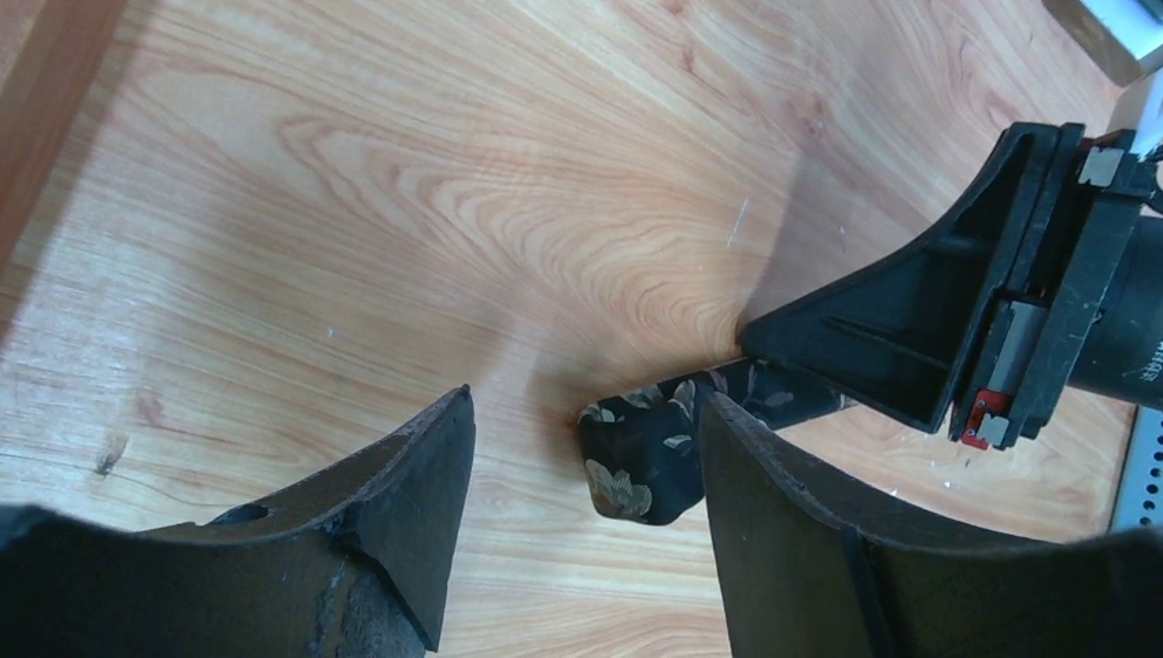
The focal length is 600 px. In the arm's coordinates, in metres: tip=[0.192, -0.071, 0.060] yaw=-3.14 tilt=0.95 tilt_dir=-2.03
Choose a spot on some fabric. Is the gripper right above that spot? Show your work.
Fabric: at (639, 425)
Spot straight below the gripper: (496, 374)
Error right in the image ~ 0.033 m
Error up in the image ~ -0.013 m
Image right, in the arm's axes = (cos(yaw), sin(yaw)) = (cos(-3.14), sin(-3.14)) = (-1.000, -0.002)
Image up, in the arm's axes = (-sin(yaw), cos(yaw)) = (0.002, -1.000)
Move = error right * image right + error up * image up = 0.033 * (-1.000, -0.002) + (-0.013) * (0.002, -1.000) = (-0.033, 0.013) m
New position = tip + move = (0.192, -0.071) + (-0.033, 0.013) = (0.159, -0.058) m
Length of the move = sqrt((-0.033)**2 + 0.013**2) = 0.035 m
Lined up (within 0.02 m)? 0.035 >= 0.02, so no
